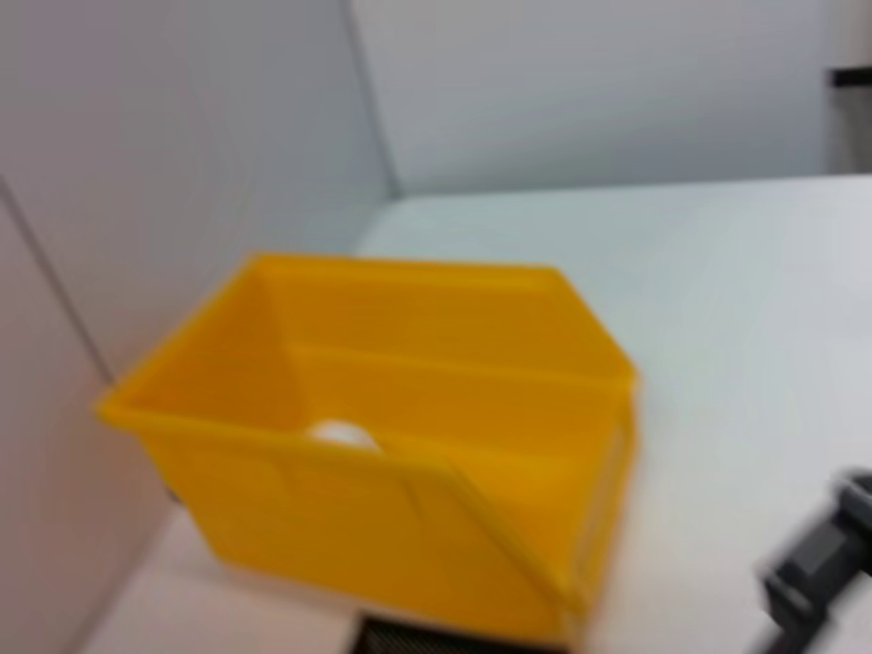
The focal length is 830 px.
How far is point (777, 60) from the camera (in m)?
0.722
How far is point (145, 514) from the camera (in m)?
0.473
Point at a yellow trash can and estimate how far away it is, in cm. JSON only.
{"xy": [488, 387], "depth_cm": 45.9}
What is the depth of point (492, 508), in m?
0.324
